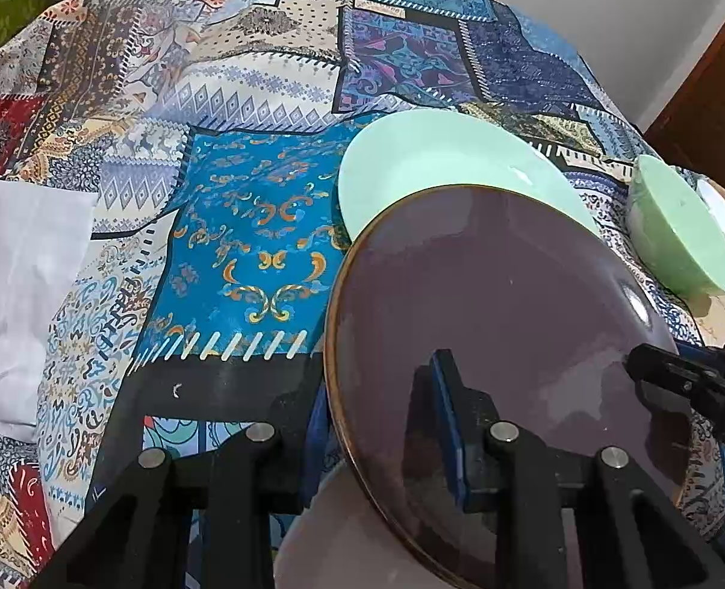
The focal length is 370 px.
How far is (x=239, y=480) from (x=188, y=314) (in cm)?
12.0

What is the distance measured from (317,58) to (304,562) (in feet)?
1.389

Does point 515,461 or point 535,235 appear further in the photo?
point 535,235

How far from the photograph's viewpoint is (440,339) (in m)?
0.135

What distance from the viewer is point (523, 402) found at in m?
0.133

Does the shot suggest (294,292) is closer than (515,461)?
No

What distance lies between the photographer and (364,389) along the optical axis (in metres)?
0.116

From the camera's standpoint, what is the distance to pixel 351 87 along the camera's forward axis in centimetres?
35.9

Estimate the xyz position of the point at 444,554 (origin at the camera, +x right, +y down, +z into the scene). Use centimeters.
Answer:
(2.2, 7.5, 8.5)

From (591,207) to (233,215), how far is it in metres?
0.250

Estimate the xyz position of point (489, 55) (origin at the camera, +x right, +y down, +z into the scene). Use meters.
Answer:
(0.194, -0.371, 0.462)

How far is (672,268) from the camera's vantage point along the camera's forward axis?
19.6 centimetres

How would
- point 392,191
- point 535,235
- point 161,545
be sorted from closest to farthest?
1. point 161,545
2. point 535,235
3. point 392,191

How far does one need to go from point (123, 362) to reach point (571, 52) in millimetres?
854

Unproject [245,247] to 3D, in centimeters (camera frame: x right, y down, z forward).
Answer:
(-6.0, -2.3, 18.1)

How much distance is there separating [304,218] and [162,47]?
21.16 inches

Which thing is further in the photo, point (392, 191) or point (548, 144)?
point (548, 144)

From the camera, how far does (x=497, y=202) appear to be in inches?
6.63

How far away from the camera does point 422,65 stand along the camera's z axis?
408 millimetres

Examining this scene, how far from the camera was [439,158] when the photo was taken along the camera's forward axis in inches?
8.94

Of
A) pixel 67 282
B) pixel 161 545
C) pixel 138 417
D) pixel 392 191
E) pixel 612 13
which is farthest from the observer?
pixel 612 13

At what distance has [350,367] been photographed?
0.387ft

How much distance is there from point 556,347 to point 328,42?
0.455 meters
